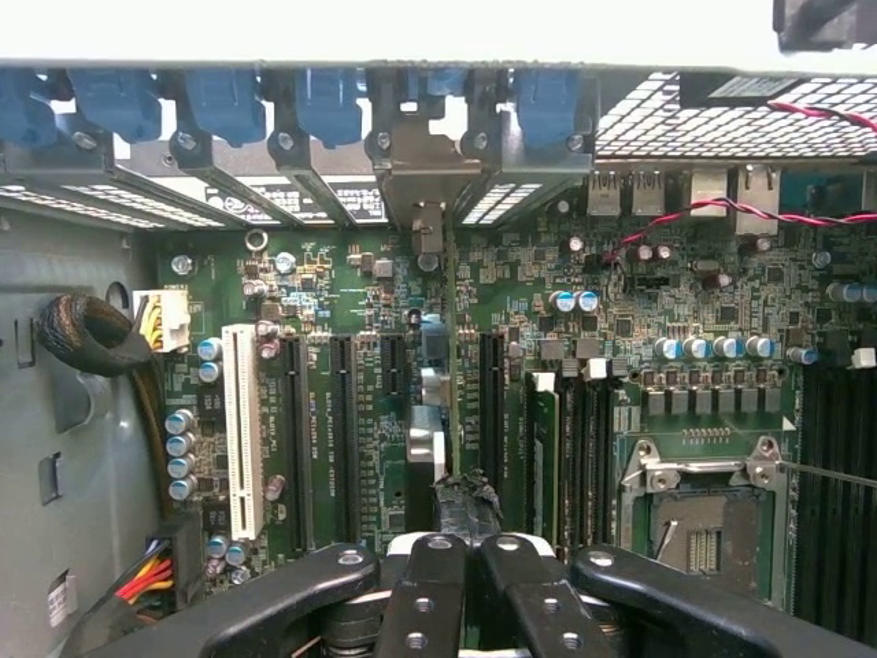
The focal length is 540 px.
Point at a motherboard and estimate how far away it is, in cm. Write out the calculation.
Pixel: (617, 384)
Edge pixels: (166, 380), (800, 400)
Size in the image = sqrt((800 - 166)**2 + (400 - 380)**2) = 634 px
Real size ~ 27.4 cm
Distance from the camera = focal length * real size / size in the image = 540 * 27.4 / 634 = 23.3 cm
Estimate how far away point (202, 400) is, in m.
0.222
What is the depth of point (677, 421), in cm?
23.5
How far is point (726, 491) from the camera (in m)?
0.237
